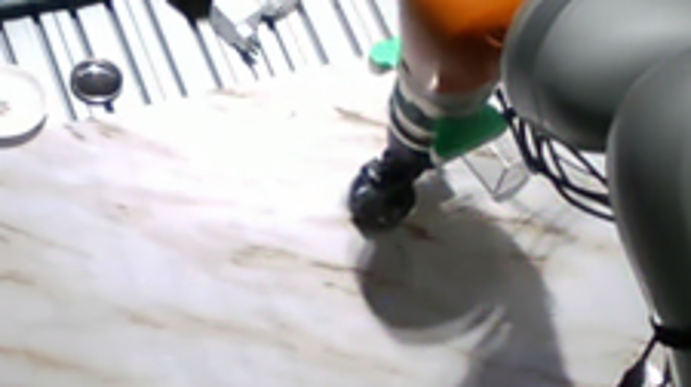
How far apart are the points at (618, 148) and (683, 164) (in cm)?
5.0
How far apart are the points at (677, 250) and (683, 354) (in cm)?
9.2
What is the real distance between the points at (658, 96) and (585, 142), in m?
0.188
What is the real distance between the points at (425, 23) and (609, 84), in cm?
24.3
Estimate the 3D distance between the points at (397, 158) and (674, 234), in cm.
63.0
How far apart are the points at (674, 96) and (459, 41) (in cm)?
35.8
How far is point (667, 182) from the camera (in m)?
0.864
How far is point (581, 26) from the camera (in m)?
1.024
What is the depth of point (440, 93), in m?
1.307
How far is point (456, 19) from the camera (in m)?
1.182
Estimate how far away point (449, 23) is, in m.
1.187
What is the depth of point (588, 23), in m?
1.022
